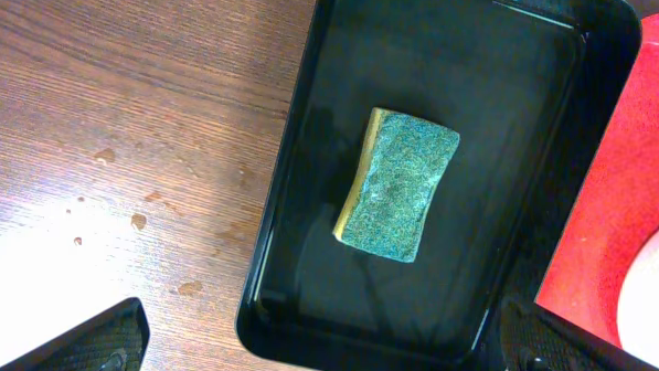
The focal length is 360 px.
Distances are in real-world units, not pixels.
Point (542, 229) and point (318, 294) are 16.9 cm apart.
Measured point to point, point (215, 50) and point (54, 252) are 19.0 cm apart.
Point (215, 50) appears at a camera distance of 24.1 cm.
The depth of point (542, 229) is 25.3 cm.
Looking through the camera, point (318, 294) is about 27.3 cm away.
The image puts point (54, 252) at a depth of 26.0 cm.
